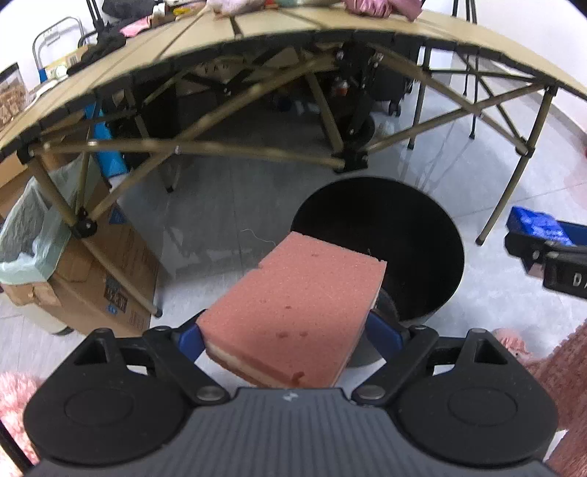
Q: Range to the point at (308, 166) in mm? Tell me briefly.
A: 816 mm or so.
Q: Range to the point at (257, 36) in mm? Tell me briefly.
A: 139 mm or so.
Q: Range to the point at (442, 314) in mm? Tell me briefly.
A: 515 mm or so.
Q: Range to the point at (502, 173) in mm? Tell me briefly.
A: 768 mm or so.
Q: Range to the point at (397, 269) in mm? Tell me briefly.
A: 468 mm or so.
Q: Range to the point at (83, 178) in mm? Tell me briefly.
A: 342 mm or so.
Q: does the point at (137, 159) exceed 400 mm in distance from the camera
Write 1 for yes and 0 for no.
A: 1
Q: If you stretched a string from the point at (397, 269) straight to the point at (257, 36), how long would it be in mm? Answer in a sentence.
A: It comes to 431 mm.
